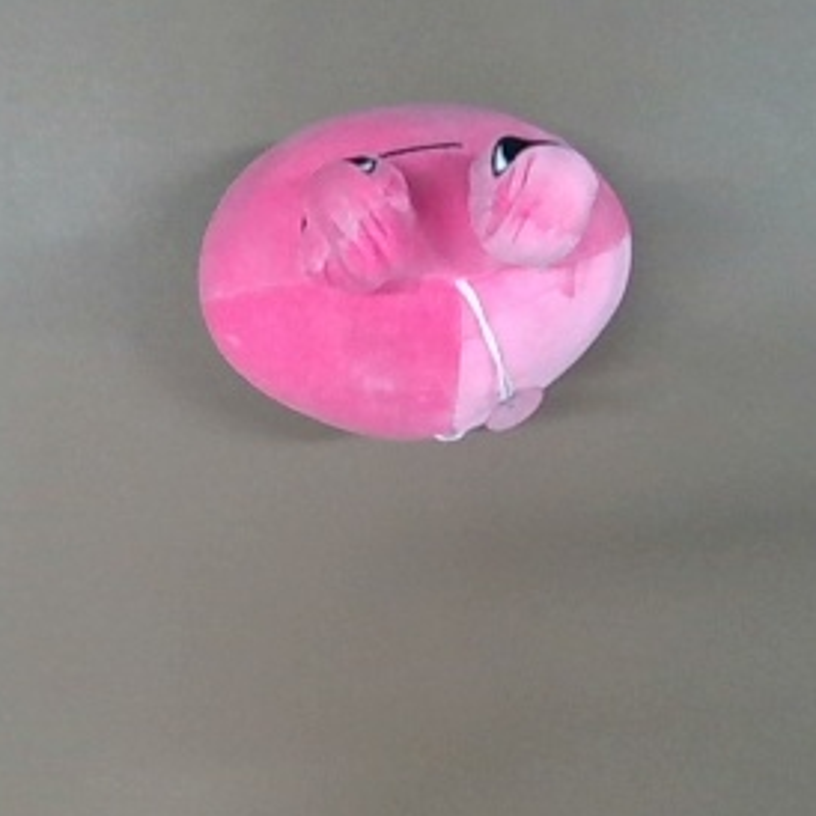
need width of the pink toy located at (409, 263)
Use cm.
roughly 18.6 cm
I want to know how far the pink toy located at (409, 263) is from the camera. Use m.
roughly 0.441 m
